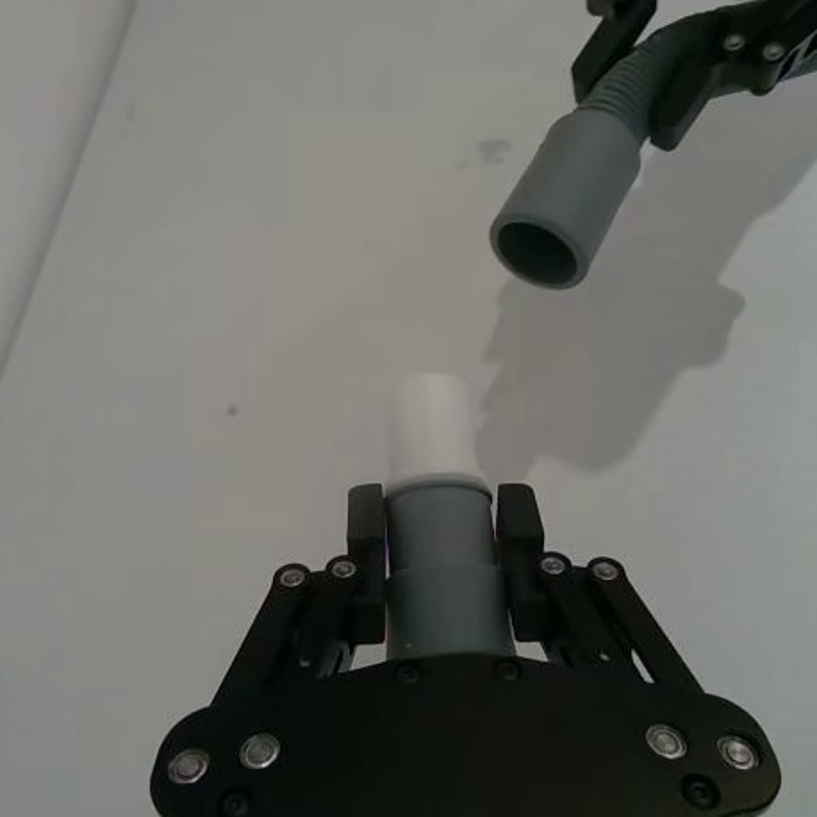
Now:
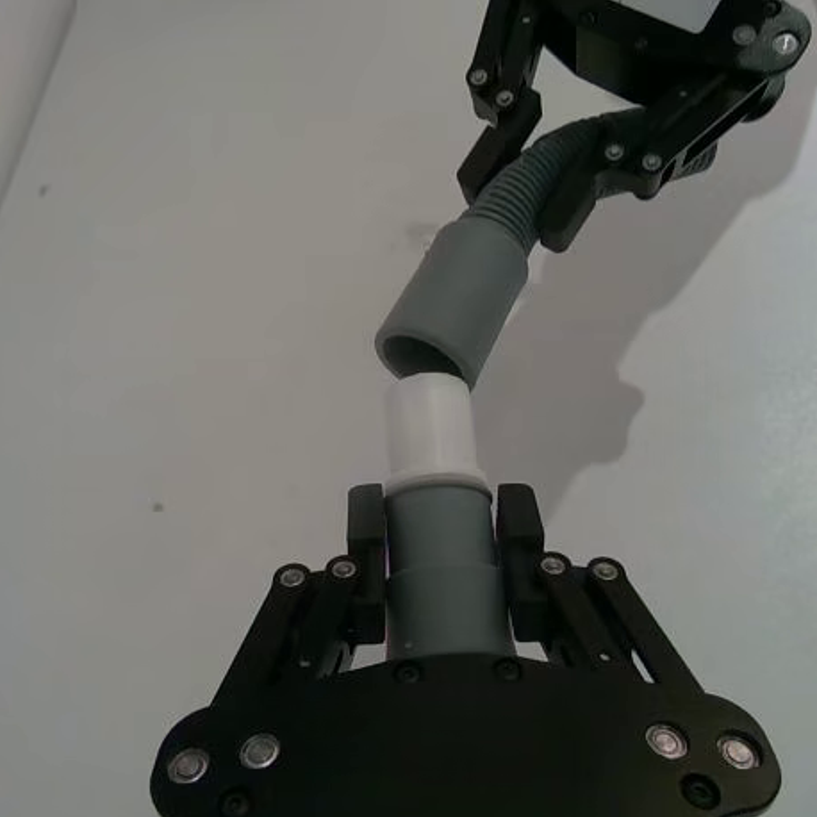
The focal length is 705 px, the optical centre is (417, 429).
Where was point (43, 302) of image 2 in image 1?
[141, 202]
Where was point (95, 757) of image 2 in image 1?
[181, 606]
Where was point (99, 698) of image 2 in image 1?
[185, 557]
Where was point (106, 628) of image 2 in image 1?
[192, 497]
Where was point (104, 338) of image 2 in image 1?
[196, 236]
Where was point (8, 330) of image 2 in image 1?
[108, 228]
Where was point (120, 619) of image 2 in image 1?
[205, 490]
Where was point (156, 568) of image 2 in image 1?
[239, 447]
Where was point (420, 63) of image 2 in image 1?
out of view
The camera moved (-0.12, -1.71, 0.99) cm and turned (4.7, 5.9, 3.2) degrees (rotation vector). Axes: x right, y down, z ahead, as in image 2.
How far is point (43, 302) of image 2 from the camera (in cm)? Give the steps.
Same point in image 1: (141, 202)
Lens distortion: small
Without the rotation = (141, 202) rotated by (-4.7, -5.9, -3.2) degrees = (50, 273)
Shift in y = 273 - 302 = -29 px
Pixels from centre = 273 - 429 = -156 px
Depth = (focal length * move down - pixels from centre * move ahead) / shift = (705 * (-1.71) - (-156) * 0.99) / (-29) = (-1205.55 - (-154.44)) / (-29) = -1051.11 / (-29) = 36.2 cm
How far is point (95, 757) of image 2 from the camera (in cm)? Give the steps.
Same point in image 1: (181, 606)
Lens distortion: small
Without the rotation = (181, 606) rotated by (-4.7, -5.9, -3.2) degrees = (102, 694)
Shift in y = 694 - 757 = -63 px
Pixels from centre = 694 - 429 = 265 px
Depth = (focal length * move down - pixels from centre * move ahead) / shift = (705 * (-1.71) - 265 * 0.99) / (-63) = (-1205.55 - 262.35) / (-63) = -1467.9 / (-63) = 23.3 cm
